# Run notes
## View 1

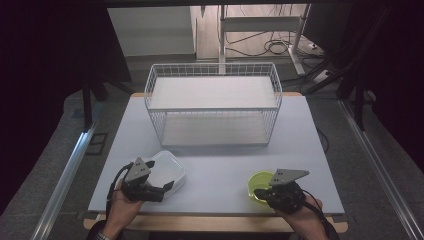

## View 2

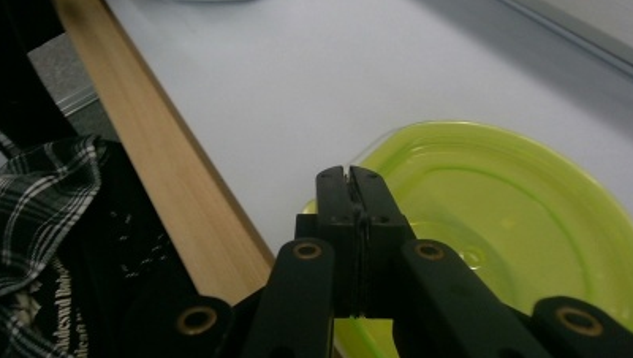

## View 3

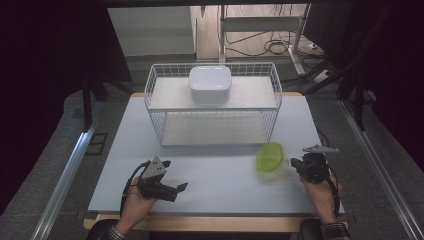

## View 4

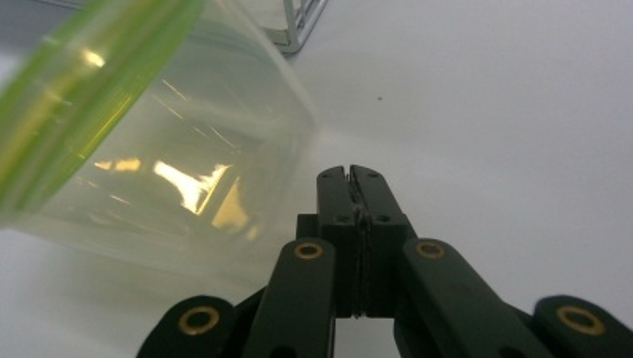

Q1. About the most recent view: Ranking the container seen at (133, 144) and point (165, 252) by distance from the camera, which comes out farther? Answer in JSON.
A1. {"value": "container seen at (133, 144)"}

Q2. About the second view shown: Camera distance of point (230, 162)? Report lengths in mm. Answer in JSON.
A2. {"value_mm": 215}

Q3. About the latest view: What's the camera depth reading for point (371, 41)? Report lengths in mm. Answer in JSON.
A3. {"value_mm": 193}

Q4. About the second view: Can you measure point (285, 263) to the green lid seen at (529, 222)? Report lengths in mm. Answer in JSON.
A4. {"value_mm": 154}

